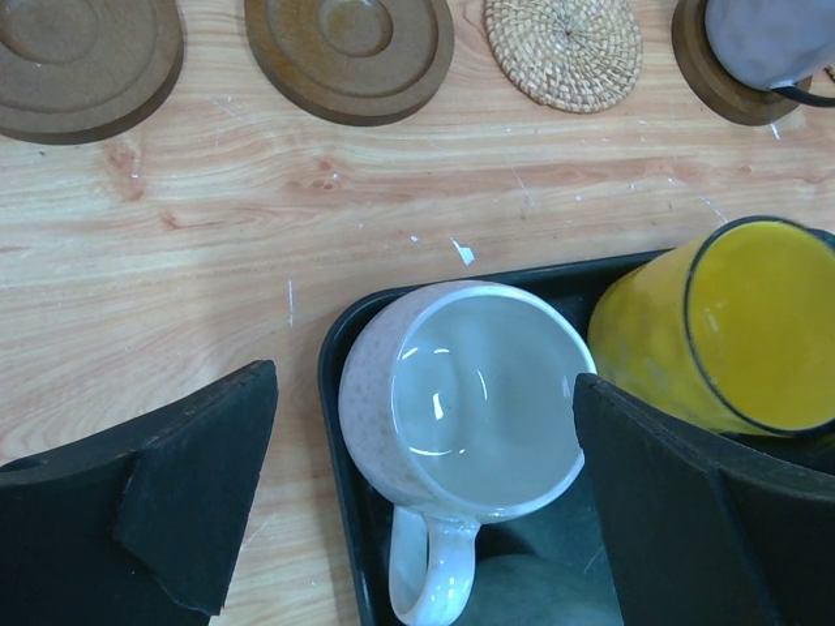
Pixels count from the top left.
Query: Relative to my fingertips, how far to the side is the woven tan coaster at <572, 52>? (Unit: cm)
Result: right: 8.4
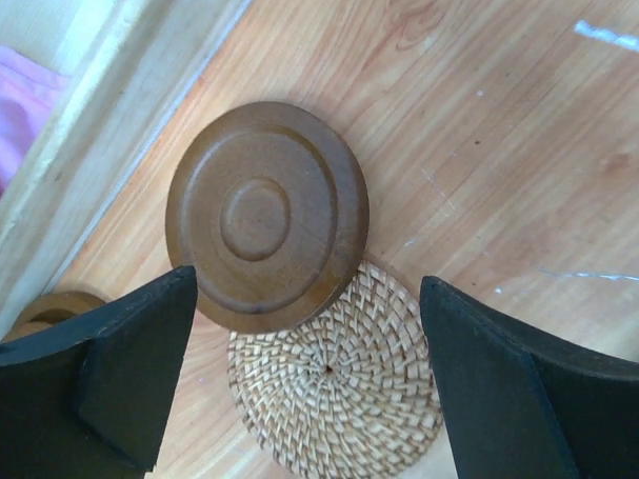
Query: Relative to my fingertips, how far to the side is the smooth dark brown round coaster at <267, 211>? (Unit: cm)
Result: left: 2.0
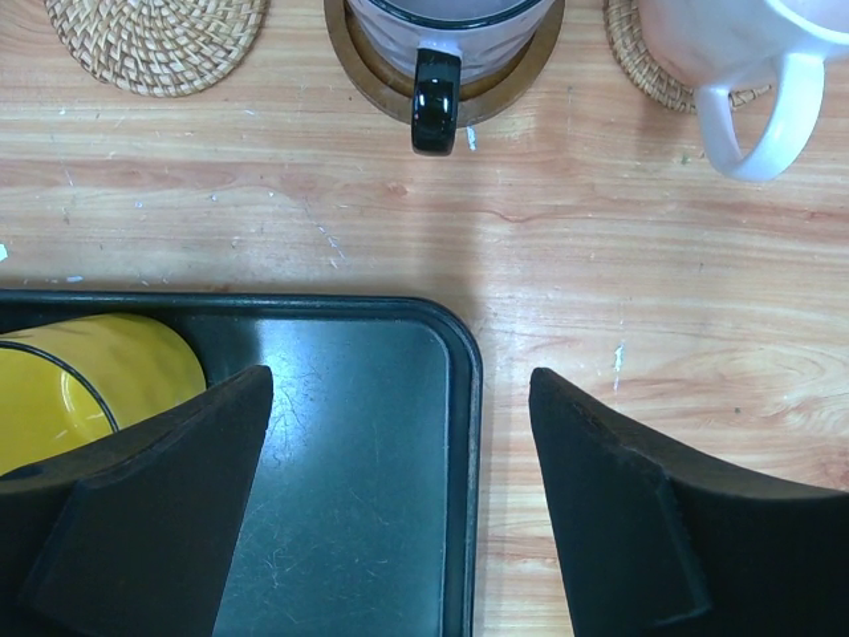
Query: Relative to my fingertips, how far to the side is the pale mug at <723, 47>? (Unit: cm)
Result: right: 11.6
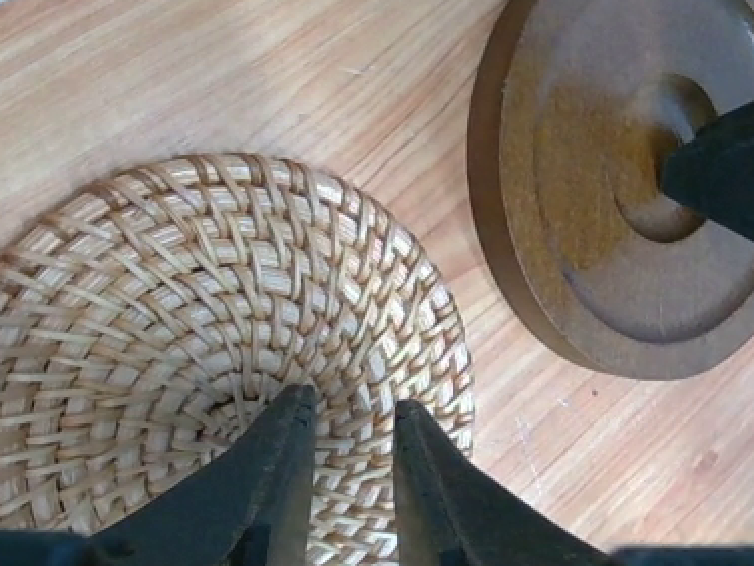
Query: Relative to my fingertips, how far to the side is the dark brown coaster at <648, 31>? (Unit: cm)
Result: right: 6.9
